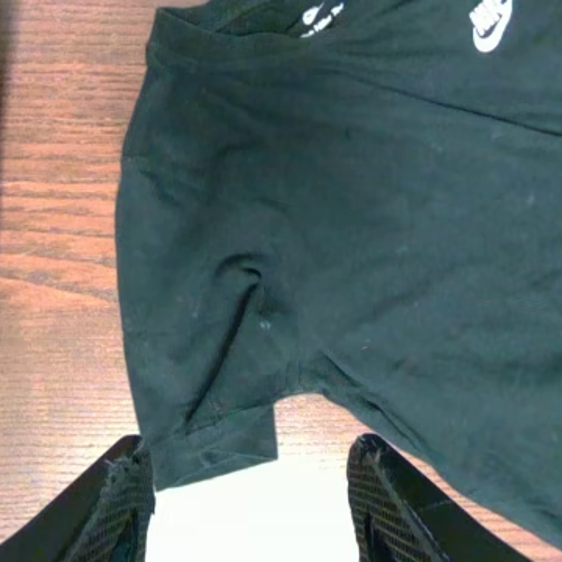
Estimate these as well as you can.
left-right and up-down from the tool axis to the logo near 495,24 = Right: 15 cm / up: 8 cm.
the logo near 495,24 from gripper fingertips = 32 cm.
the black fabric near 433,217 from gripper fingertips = 24 cm.
